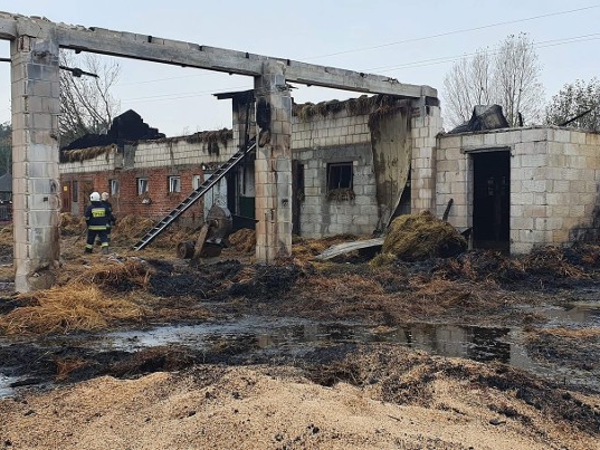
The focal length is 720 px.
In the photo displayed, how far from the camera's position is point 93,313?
33.7 feet

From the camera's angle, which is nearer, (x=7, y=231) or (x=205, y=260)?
(x=205, y=260)

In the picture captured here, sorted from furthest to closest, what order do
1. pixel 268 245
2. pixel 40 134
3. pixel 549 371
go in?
1. pixel 268 245
2. pixel 40 134
3. pixel 549 371

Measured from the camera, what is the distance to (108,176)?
30.3 m

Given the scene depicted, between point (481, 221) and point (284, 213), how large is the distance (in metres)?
6.87

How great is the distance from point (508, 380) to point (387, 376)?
3.38 feet

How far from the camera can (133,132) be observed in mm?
32401

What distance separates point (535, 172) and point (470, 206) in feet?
7.73

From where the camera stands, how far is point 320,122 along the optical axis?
2143 cm

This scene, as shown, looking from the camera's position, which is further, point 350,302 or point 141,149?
point 141,149

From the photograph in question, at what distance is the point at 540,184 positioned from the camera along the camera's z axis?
1656 centimetres

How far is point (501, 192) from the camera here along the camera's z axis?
20.5 m

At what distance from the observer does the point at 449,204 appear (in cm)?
1874

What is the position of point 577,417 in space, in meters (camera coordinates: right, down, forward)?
(1.99, 1.38, 5.12)

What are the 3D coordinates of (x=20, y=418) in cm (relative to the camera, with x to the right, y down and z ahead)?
(-208, 144, 545)

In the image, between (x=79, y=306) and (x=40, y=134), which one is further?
(x=40, y=134)

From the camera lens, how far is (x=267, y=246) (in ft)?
54.4

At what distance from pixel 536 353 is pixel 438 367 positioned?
1.94m

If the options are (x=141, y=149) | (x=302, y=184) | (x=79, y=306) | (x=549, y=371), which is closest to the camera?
(x=549, y=371)

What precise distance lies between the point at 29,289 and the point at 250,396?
835 cm

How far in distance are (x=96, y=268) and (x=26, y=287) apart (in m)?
1.25

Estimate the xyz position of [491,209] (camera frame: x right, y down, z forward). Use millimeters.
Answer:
(5522, -452, 20732)

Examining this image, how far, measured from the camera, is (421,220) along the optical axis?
56.9ft
